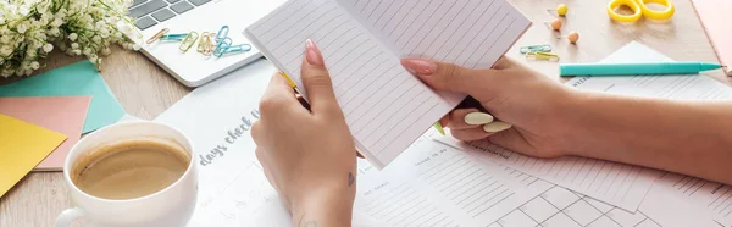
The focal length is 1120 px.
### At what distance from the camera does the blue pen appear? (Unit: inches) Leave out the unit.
38.2

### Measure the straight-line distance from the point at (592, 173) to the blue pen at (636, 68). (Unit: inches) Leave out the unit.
5.4

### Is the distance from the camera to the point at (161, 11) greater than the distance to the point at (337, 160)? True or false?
true

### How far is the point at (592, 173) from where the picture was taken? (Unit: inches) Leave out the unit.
34.6

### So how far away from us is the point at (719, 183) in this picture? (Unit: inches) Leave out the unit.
34.3

